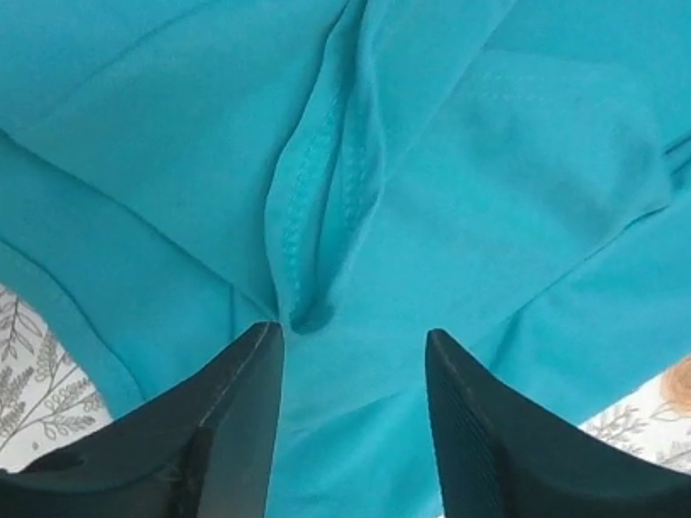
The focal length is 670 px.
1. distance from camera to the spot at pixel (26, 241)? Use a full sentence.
In camera coordinates, the spot at pixel (26, 241) has a depth of 20 centimetres.
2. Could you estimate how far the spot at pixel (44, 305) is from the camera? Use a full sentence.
From where the picture was taken, the spot at pixel (44, 305) is about 21 centimetres away.
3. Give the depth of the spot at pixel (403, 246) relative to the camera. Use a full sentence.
The depth of the spot at pixel (403, 246) is 23 centimetres.
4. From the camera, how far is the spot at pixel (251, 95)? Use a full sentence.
The camera is separated from the spot at pixel (251, 95) by 20 centimetres.
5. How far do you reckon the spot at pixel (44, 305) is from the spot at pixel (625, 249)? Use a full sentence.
The distance from the spot at pixel (44, 305) to the spot at pixel (625, 249) is 21 centimetres.
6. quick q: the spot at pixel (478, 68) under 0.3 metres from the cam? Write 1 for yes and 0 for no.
1
